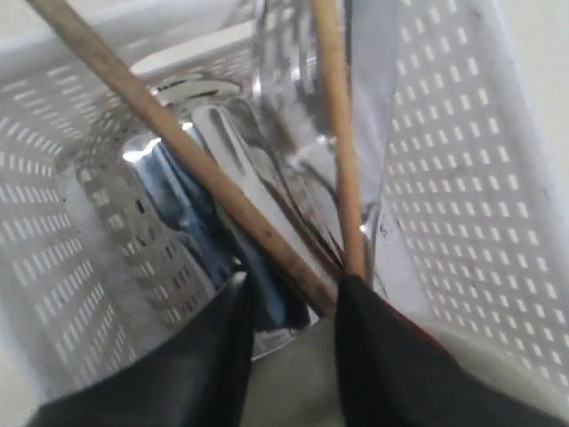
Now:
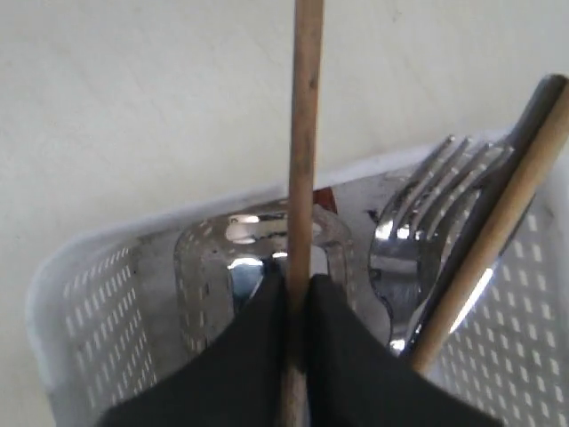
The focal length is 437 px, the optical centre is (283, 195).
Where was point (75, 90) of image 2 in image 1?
out of view
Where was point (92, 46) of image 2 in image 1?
out of view
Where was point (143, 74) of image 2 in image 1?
out of view
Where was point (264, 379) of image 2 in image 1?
on the gripper
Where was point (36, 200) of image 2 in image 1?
out of view
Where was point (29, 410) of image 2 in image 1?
out of view
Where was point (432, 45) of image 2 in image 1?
out of view
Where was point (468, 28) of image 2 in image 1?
out of view
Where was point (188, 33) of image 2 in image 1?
out of view
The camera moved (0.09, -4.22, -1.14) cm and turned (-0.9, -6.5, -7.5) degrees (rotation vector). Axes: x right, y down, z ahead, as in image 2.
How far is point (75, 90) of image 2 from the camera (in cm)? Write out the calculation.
In image 1: out of view, so can't triangulate
Depth by eye: about 17.7 cm
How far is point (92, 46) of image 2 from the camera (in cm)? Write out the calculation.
In image 1: out of view, so can't triangulate
Depth by eye: about 17.7 cm
